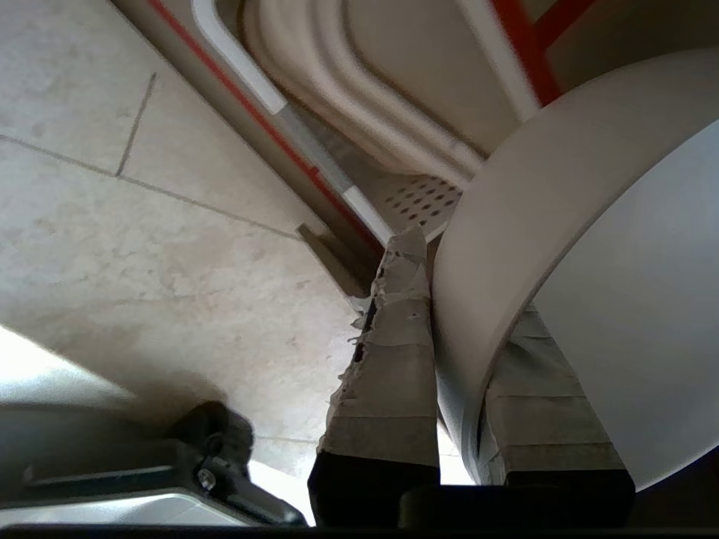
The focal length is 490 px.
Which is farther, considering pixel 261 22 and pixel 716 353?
pixel 261 22

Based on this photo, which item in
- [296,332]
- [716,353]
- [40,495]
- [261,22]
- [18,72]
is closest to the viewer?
[716,353]

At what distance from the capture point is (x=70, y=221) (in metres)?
0.586

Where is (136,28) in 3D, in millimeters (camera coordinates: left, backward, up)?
(190, -440, 208)

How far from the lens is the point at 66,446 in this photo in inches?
20.81

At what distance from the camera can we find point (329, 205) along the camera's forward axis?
59.1 cm

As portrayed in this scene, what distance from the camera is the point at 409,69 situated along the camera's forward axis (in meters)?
0.243

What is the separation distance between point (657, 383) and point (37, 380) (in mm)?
711

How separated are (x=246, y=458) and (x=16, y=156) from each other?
437mm

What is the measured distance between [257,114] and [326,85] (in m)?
0.278

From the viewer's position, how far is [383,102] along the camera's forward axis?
250 millimetres

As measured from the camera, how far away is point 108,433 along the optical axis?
2.073 ft

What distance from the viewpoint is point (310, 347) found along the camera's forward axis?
772mm

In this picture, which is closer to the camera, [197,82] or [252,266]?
[197,82]

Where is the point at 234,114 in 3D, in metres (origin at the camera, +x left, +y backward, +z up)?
(0.122, -0.501, 0.155)

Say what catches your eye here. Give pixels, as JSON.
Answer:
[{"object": "dish", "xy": [672, 299]}]

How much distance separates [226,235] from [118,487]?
0.313m

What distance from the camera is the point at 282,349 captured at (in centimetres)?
75.6
